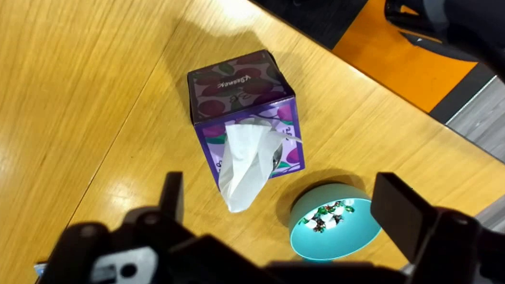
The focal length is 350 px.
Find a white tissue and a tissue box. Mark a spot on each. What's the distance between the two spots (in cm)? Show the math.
White tissue: at (254, 140), depth ≈ 33.8 cm
Tissue box: at (241, 90), depth ≈ 40.9 cm
Difference across the image ≈ 6.0 cm
Depth difference = 40.9 - 33.8 = 7.1 cm
Straight-line distance = sqrt(difference across the image^2 + depth difference^2) = sqrt(6.0^2 + 7.1^2) = 9.3 cm
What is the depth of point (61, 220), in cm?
62.6
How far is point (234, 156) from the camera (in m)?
0.323
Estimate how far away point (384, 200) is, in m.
0.151
